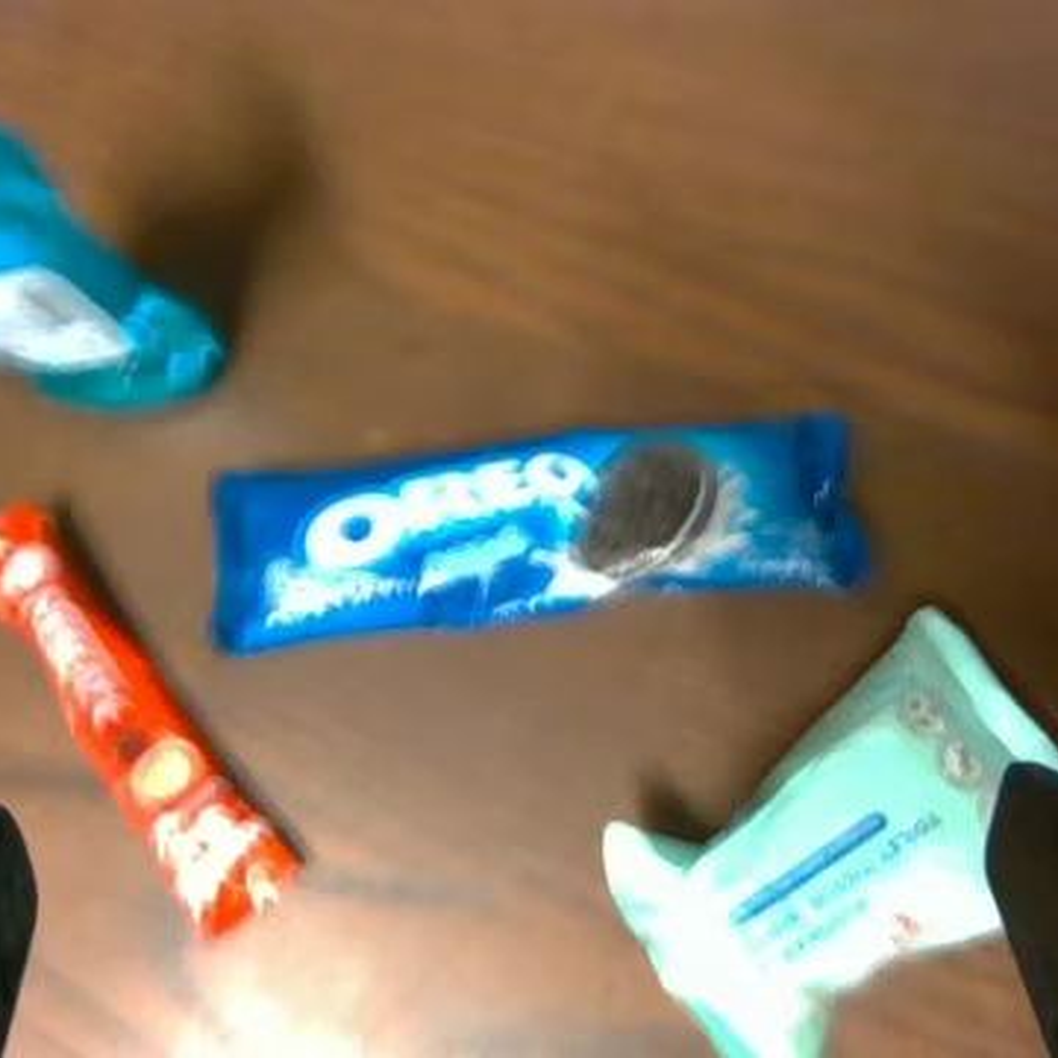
If a cloth is pulled across the picture starting from the left edge, which gets covered first: the blue Oreo packet at [498, 533] or the pale green packet at [836, 886]?
Answer: the blue Oreo packet
With a horizontal ruler's zero at the left edge of the photo, which has the larger reading, the blue Oreo packet at [498, 533] or the pale green packet at [836, 886]?
Answer: the pale green packet
